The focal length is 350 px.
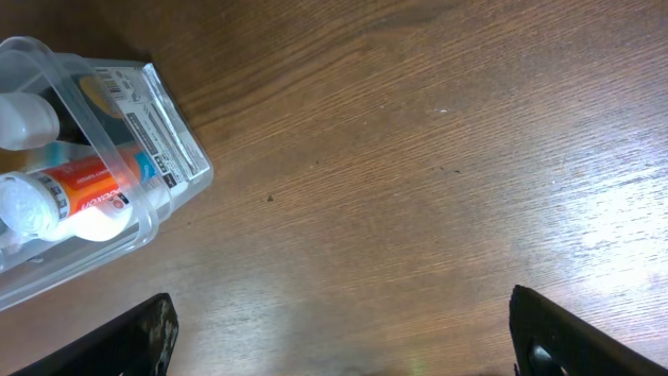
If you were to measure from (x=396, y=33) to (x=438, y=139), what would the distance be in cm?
7.9

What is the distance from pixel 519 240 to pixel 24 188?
30.9 cm

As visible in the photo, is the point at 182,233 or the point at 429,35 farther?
the point at 182,233

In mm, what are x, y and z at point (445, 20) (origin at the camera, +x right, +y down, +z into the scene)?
(72, -108, 222)

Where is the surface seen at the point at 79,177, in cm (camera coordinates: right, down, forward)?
(-13.9, -0.5, 18.4)

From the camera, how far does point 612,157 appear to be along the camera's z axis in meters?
0.230

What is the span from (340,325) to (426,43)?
253 millimetres

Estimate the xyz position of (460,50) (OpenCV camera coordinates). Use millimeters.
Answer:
(83, -90, 226)

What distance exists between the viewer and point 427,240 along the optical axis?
27.8cm

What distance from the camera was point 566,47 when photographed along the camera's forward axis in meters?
0.213

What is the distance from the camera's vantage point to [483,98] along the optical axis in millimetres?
233

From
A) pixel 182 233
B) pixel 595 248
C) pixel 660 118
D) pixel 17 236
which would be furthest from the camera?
pixel 182 233

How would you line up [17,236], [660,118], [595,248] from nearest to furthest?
1. [17,236]
2. [660,118]
3. [595,248]

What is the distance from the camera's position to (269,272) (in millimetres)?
322

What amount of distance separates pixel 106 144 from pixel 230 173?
0.108 metres

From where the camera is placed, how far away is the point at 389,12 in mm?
227

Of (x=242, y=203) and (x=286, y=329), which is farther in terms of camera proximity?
(x=286, y=329)

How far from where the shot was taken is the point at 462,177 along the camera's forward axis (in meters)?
0.255

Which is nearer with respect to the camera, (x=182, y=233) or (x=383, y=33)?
(x=383, y=33)

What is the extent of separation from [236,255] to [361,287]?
0.120 m

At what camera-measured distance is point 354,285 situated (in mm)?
307

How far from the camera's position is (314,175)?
0.278m

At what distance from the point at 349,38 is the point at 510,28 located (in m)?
0.102
